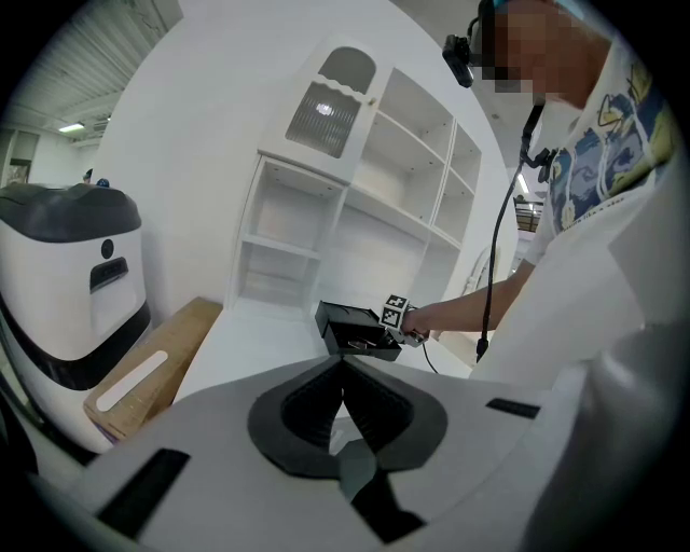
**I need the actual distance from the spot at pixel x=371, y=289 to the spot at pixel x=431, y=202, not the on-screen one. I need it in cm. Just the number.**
53.2

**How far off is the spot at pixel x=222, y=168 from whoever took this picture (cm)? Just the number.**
49.9

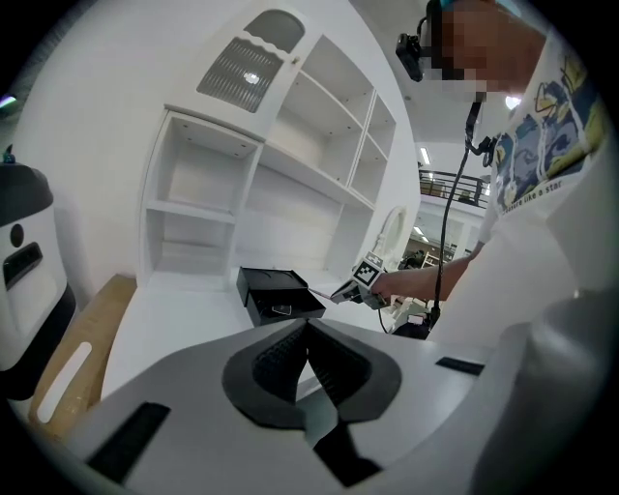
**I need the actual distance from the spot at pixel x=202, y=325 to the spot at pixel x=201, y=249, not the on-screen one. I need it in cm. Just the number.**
36.7

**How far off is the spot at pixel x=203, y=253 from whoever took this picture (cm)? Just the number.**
55.6

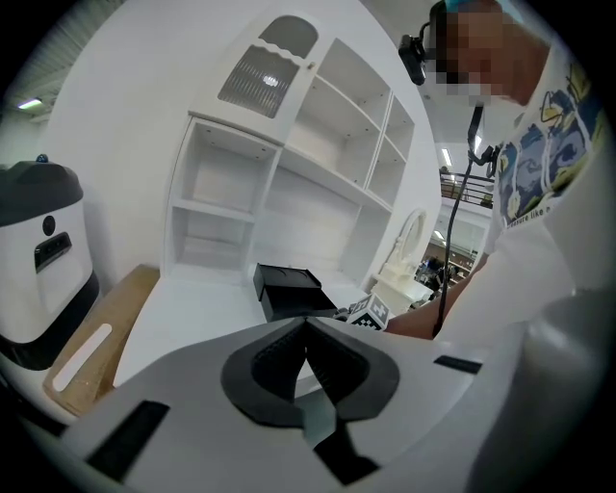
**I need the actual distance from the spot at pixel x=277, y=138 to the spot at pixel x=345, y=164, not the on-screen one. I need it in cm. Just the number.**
45.1

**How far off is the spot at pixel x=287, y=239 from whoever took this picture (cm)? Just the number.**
76.7

